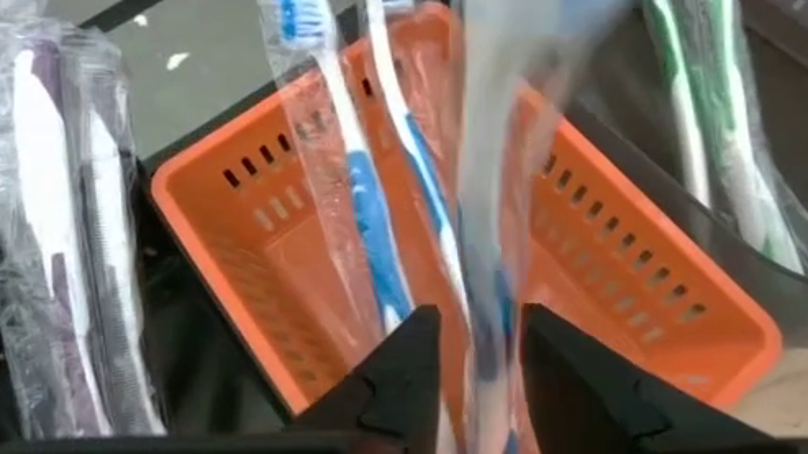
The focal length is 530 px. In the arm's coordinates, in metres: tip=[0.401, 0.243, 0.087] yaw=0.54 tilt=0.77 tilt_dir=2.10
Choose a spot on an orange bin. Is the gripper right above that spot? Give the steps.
Orange bin: at (618, 241)
Going straight down, the gripper lands at: (453, 385)
Gap right in the image ~ 0.050 m
Gap up in the image ~ 0.037 m
Image right, in the arm's axes = (cos(yaw), sin(yaw)) = (cos(0.54), sin(0.54)) = (0.858, 0.514)
Image up, in the arm's axes = (-sin(yaw), cos(yaw)) = (-0.514, 0.858)
Move = gap right * image right + gap up * image up = 0.050 * (0.858, 0.514) + 0.037 * (-0.514, 0.858) = (0.024, 0.057) m
Goal = tip + move = (0.401, 0.243) + (0.024, 0.057) = (0.425, 0.300) m
Length of the move = sqrt(0.024**2 + 0.057**2) = 0.062 m
Lined up (within 0.02 m)? 0.062 >= 0.02, so no
